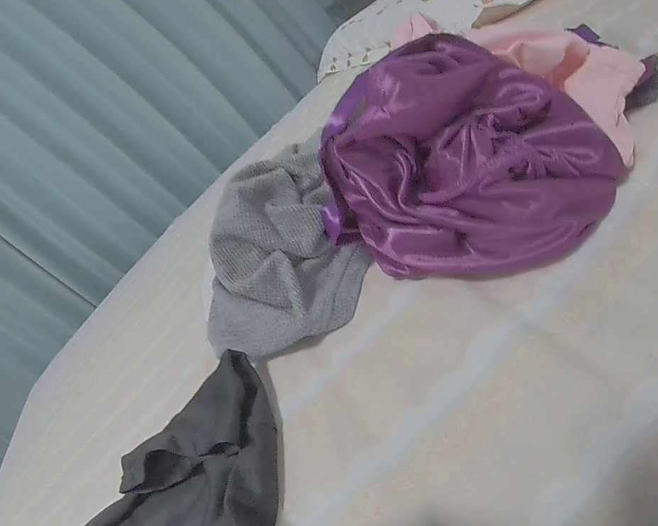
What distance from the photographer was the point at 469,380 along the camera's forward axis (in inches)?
6.95

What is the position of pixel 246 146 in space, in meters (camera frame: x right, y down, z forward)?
(-0.306, -0.460, 1.439)

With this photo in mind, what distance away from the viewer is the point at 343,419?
201mm

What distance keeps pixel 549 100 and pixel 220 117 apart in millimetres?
1350

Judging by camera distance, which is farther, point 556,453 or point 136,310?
point 136,310

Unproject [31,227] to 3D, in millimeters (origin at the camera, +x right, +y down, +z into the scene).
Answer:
(-1149, -211, 1204)

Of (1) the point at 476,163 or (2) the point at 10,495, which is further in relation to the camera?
(2) the point at 10,495

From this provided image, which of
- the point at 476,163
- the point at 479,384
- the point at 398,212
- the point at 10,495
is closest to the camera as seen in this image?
the point at 479,384

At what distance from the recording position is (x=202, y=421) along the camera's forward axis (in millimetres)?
220

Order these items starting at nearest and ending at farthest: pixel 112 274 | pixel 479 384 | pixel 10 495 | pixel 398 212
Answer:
pixel 479 384 < pixel 398 212 < pixel 10 495 < pixel 112 274

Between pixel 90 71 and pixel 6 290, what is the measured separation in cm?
95.2

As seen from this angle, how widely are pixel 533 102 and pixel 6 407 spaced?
2.236 metres

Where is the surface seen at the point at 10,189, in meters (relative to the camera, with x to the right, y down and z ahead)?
(-1.185, -0.366, 1.130)

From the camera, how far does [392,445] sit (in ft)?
0.562

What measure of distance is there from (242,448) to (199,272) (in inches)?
16.16

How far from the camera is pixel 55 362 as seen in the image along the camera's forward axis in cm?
105.1

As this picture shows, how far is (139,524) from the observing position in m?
0.212

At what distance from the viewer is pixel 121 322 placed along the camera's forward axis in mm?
701

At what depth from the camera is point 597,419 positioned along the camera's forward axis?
0.128 meters

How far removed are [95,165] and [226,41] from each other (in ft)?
2.169

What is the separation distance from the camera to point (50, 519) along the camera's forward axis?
31.0cm

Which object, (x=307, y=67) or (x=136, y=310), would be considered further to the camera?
(x=307, y=67)

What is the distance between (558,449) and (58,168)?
1.592 meters
